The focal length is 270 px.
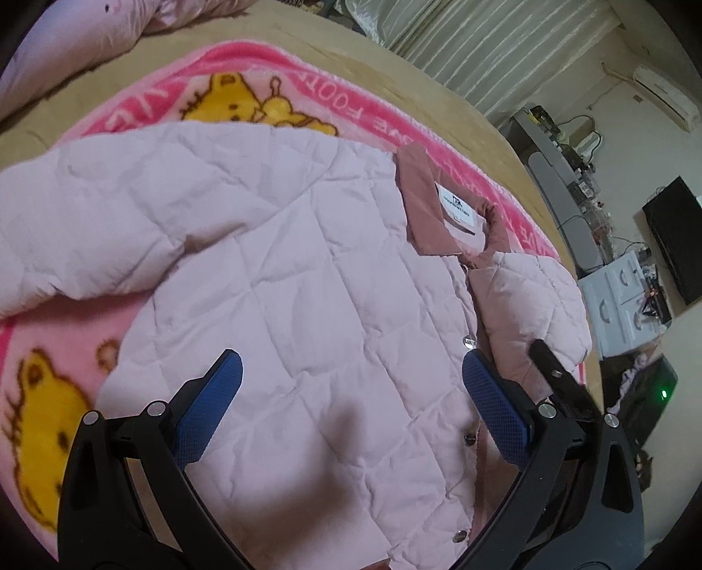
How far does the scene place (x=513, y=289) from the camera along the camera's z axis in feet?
0.814

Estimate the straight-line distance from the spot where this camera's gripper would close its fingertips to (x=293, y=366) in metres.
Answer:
0.051

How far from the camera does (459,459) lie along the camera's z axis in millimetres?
181

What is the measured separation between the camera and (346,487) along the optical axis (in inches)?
5.21

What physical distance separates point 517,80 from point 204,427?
2985 millimetres

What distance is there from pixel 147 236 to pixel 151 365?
7.6cm

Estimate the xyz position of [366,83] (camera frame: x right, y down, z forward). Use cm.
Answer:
(3.9, -48.4, 54.1)

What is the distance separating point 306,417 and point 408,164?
0.967 feet

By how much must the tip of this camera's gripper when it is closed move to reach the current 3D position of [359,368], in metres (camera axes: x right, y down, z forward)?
(0.007, 0.028, 0.053)

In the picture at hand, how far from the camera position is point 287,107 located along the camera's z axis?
1.035 feet

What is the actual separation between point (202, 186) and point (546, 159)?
2.436 metres

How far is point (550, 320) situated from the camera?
0.216 meters

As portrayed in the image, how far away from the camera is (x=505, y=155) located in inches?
37.67

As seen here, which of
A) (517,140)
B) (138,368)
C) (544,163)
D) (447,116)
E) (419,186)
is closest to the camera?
(138,368)

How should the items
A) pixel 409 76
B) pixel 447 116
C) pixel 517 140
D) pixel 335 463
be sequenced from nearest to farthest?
pixel 335 463 → pixel 447 116 → pixel 409 76 → pixel 517 140

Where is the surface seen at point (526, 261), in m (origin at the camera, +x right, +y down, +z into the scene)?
(0.204, -0.021, 0.267)

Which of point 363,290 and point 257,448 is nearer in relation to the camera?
point 257,448

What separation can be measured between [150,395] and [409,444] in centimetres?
17.3

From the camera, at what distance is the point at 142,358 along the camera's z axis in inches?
4.46

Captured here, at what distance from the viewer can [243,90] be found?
272 millimetres

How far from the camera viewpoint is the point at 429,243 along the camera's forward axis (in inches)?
11.15

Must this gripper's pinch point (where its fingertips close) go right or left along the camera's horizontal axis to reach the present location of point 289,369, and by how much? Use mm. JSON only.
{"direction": "left", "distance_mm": 38}

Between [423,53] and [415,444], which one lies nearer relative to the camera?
[415,444]

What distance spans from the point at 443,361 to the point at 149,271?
0.241m

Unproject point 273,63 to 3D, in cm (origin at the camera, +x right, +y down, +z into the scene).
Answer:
(-14.0, -39.3, 36.2)

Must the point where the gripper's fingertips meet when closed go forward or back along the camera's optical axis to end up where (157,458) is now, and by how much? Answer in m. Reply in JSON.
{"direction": "back", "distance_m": 0.087}

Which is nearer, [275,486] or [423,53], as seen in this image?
[275,486]
